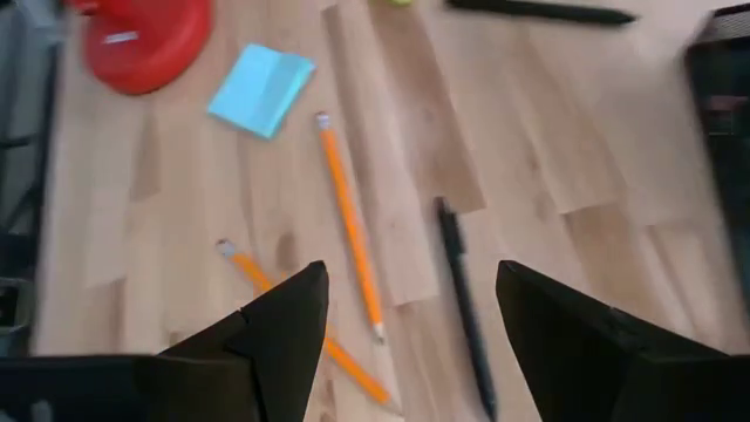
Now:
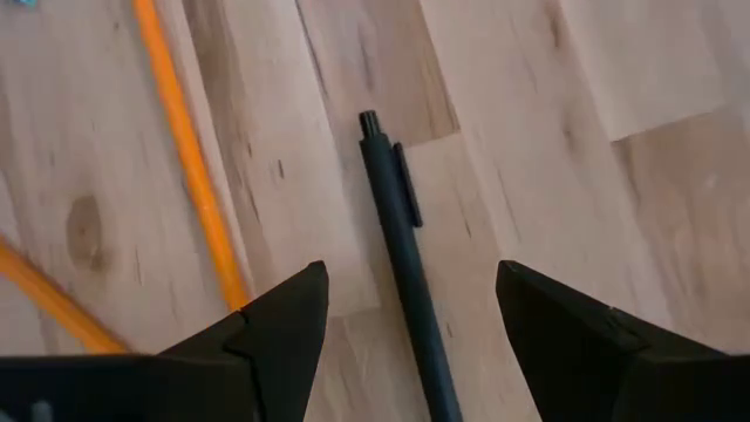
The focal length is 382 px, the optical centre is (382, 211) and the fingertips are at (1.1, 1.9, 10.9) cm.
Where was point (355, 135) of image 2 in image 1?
[432, 207]
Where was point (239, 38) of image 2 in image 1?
[374, 155]
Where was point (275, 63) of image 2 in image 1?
[392, 169]
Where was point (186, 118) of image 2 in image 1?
[346, 193]
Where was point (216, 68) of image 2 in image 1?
[361, 169]
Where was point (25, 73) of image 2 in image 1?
[263, 171]
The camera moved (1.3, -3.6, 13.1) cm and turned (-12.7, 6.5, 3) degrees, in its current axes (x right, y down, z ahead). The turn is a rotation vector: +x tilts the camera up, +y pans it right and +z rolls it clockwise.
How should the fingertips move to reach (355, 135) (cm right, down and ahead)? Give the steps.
In image 1: (432, 207)
Lens distortion: small
Without the rotation = (432, 207) rotated by (12.7, -6.5, -3) degrees = (386, 119)
Shift in x = 386 − 355 = 31 px
Pixels from centre = 386 − 382 = 4 px
Depth = (focal length × move right − pixels from centre × move ahead) ÷ shift = (382 × 1.3 − 4 × 13.1) ÷ 31 = (496.6 − 52.4) ÷ 31 = 444.2 ÷ 31 = 14.3 cm
Right of the camera = (x − centre x) × depth ÷ focal length = (355 − 382) × 14.3 ÷ 382 = -1.0 cm
Down from the camera = (y − centre y) × depth ÷ focal length = (135 − 211) × 14.3 ÷ 382 = -2.8 cm
Offset = (right, down, depth) − fingertips = (-1.0, -2.8, 14.3) − (1.1, 1.9, 10.9) = (-2.1, -4.7, 3.4) cm
Would closing now pinch that exact spot? no
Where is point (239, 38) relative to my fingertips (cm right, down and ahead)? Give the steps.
In image 1: (374, 155)
Lens distortion: small
Without the rotation = (374, 155) rotated by (12.7, -6.5, -3) degrees = (323, 65)
Shift in x = 323 − 239 = 84 px
Pixels from centre = 323 − 382 = -59 px
Depth = (focal length × move right − pixels from centre × move ahead) ÷ shift = (382 × 1.3 − (-59) × 13.1) ÷ 84 = (496.6 − (-772.9)) ÷ 84 = 1269.5 ÷ 84 = 15.1 cm
Right of the camera = (x − centre x) × depth ÷ focal length = (239 − 382) × 15.1 ÷ 382 = -5.7 cm
Down from the camera = (y − centre y) × depth ÷ focal length = (38 − 211) × 15.1 ÷ 382 = -6.8 cm
Offset = (right, down, depth) − fingertips = (-5.7, -6.8, 15.1) − (1.1, 1.9, 10.9) = (-6.8, -8.7, 4.2) cm
Would closing now pinch that exact spot? no
